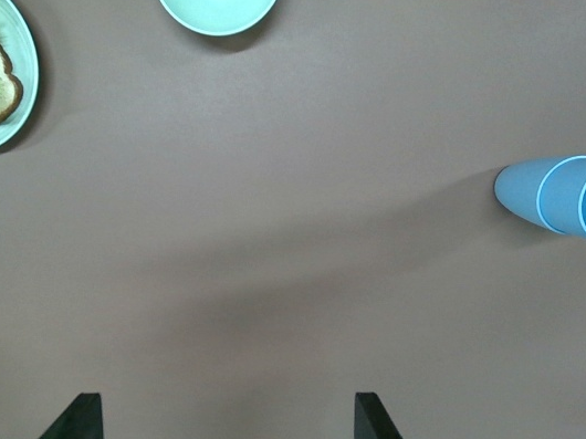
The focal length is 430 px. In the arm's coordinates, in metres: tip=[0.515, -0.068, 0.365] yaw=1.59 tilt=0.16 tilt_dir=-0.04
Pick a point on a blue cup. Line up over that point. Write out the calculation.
Blue cup: at (574, 196)
Going straight down, the gripper lands at: (250, 216)
Error right in the image ≈ 0.291 m
Error up in the image ≈ 0.039 m
Image right, in the arm's axes = (cos(yaw), sin(yaw)) = (cos(1.59), sin(1.59)) = (-0.019, 1.000)
Image up, in the arm's axes = (-sin(yaw), cos(yaw)) = (-1.000, -0.019)
Move = error right · image right + error up · image up = 0.291 · (-0.019, 1.000) + 0.039 · (-1.000, -0.019) = (-0.045, 0.290) m
Target = tip + move = (0.515, -0.068) + (-0.045, 0.290) = (0.470, 0.222) m
Distance to move = √((-0.045)² + 0.290²) = 0.293 m
Lined up already (within 0.02 m)? 0.293 ≥ 0.02, so no
